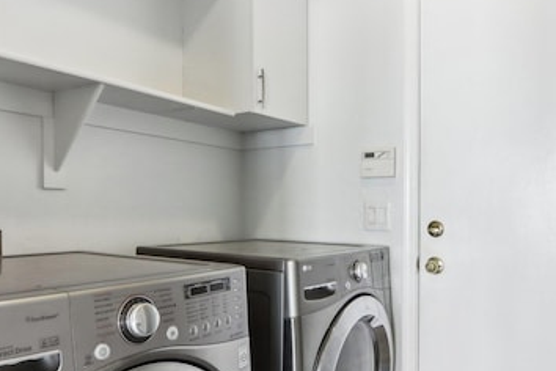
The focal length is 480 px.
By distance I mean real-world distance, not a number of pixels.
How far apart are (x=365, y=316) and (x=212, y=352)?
2.39ft

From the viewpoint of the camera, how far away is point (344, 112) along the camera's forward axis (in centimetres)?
206

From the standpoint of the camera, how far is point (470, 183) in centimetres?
173

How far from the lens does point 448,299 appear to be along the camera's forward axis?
5.74 feet

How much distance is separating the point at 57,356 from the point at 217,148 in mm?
1526

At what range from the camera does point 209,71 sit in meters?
1.98

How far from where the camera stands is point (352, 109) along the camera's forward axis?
204 centimetres

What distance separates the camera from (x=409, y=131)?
187 cm

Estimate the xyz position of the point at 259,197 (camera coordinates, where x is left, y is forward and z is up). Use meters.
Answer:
(0.08, 2.30, -0.06)

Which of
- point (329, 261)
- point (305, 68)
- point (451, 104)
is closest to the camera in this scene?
point (329, 261)

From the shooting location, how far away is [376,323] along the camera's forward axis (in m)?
1.69

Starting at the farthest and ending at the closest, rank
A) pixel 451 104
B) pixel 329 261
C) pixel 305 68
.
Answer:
pixel 305 68 > pixel 451 104 > pixel 329 261

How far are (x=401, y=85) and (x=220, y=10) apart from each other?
0.78m

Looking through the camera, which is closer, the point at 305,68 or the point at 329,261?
the point at 329,261

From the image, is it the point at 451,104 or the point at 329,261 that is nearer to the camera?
the point at 329,261

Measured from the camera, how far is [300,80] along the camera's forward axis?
212 centimetres

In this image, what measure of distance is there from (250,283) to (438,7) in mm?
1276

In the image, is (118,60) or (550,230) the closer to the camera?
(550,230)

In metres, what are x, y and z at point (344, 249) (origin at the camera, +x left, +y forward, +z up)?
(-0.25, 1.71, -0.23)

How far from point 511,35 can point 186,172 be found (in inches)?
53.8

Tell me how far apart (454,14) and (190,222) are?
134cm

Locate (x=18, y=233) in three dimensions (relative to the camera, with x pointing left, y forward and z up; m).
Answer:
(0.81, 1.55, -0.15)

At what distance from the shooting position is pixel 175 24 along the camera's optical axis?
81.1 inches
